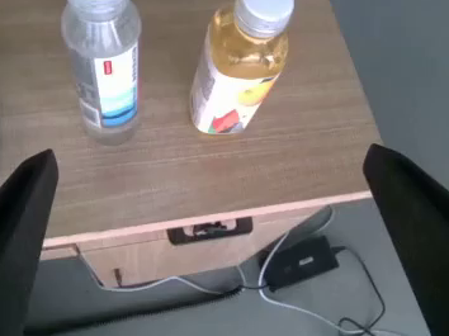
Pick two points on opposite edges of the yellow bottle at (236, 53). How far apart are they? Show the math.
True size ≈ 6.6 cm
Opposite edges: (204, 45), (284, 67)
Apparent size = √((284 - 204)² + (67 - 45)²) = 83 px
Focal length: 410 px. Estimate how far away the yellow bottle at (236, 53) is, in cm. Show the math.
Distance from the camera = focal length × true size / apparent size = 410 × 6.6 / 83 = 32.6 cm
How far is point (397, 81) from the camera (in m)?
1.460
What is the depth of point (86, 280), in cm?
108.2
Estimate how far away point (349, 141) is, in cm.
46.9
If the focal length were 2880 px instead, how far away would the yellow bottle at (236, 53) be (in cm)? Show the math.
Distance from the camera = focal length × true size / apparent size = 2880 × 6.6 / 83 = 229.0 cm
